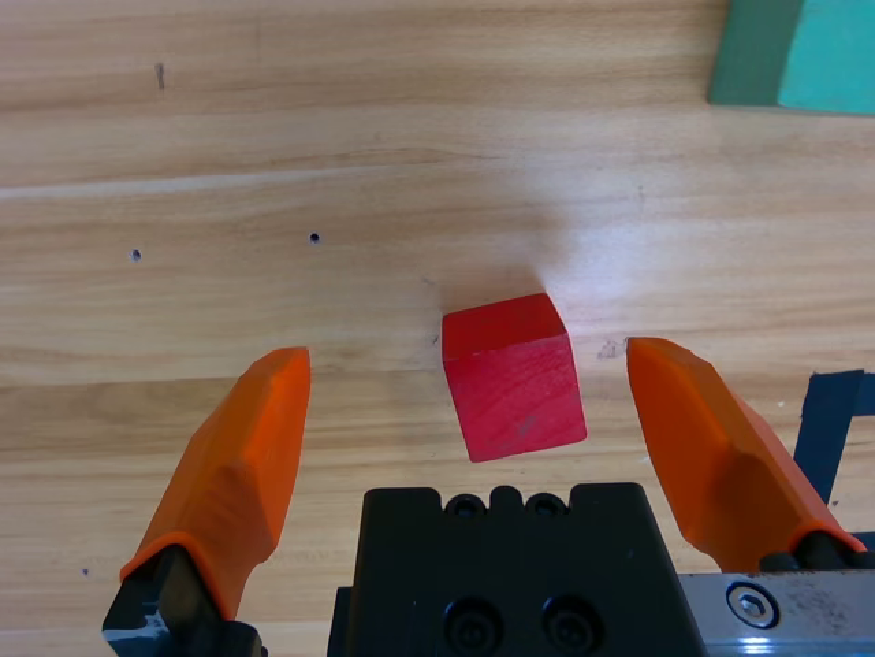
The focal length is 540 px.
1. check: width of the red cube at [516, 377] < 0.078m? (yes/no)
Yes
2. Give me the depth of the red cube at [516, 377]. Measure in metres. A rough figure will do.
About 0.17m
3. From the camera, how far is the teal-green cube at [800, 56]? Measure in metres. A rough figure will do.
About 0.13m
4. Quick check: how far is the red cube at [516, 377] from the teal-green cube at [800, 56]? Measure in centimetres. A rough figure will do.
About 11cm
